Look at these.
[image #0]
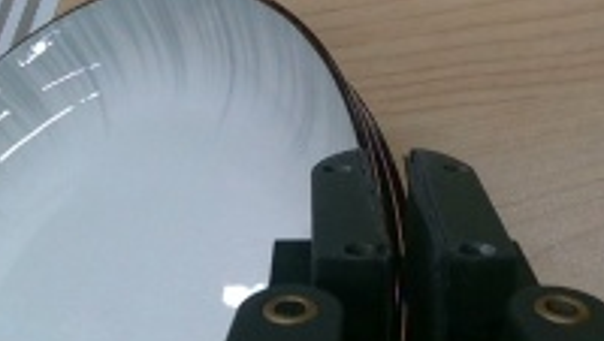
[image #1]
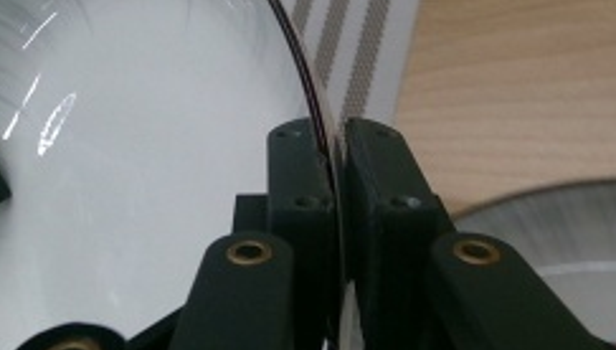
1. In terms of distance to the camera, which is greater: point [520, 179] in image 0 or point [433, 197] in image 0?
point [520, 179] in image 0
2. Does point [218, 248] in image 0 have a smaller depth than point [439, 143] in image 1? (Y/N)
Y.
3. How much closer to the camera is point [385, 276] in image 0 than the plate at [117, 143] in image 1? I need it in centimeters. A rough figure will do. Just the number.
10
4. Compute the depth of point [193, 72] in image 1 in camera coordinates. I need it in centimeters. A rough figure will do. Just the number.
15
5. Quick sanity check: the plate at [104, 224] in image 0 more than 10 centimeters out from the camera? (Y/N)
Y.
